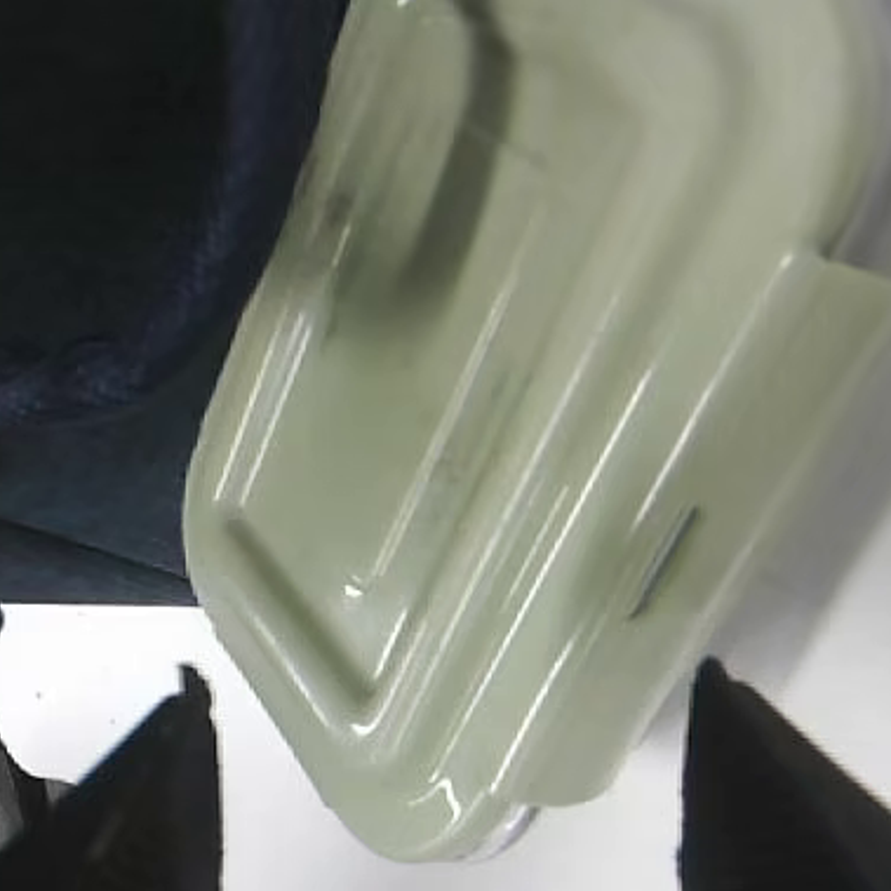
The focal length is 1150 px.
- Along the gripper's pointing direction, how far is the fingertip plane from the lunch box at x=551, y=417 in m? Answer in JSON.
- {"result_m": 0.042}
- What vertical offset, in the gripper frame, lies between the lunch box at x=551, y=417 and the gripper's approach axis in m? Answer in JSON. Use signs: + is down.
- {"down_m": -0.023}
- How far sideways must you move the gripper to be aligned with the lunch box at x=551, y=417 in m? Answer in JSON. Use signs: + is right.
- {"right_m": 0.014}
